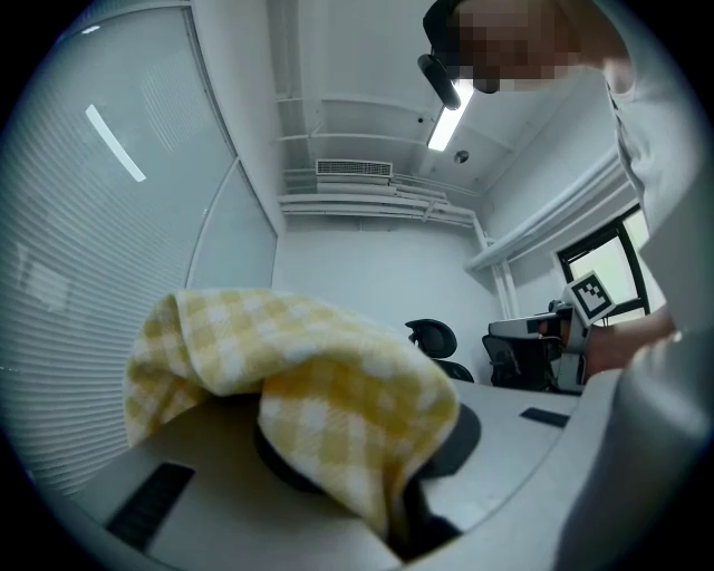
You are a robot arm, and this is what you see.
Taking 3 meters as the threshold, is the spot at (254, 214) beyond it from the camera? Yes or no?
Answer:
No.
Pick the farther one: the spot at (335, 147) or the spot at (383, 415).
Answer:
The spot at (335, 147).
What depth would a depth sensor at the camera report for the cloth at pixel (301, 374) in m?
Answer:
0.06 meters.
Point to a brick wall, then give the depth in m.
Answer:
No brick wall in view.
